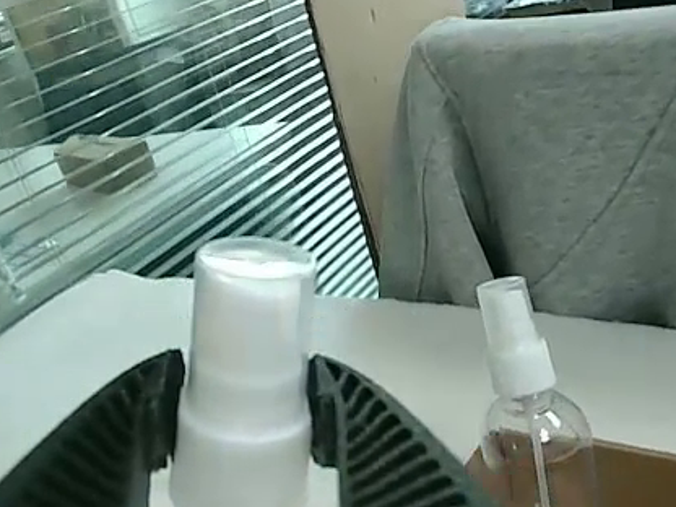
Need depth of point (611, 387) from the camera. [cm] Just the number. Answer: 48.3
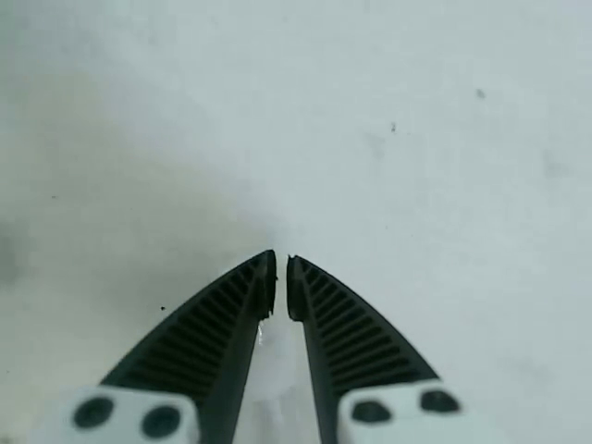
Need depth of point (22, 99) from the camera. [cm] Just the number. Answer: 12.1
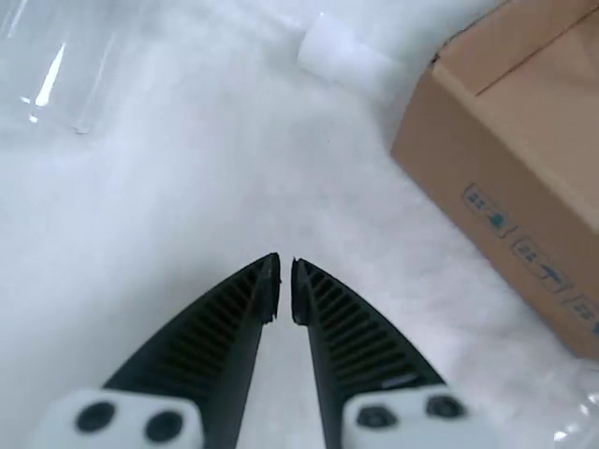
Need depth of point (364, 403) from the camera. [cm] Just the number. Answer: 7.7
